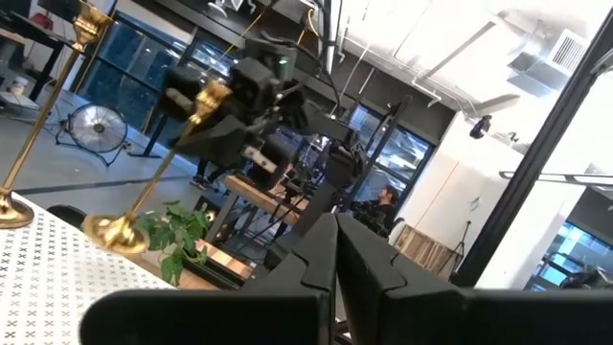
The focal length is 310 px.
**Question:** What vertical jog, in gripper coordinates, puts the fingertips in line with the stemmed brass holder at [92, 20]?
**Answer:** Up 9.7 centimeters

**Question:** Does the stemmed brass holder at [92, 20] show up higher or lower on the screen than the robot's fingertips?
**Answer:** Higher

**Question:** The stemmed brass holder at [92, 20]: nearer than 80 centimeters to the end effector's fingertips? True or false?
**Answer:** True

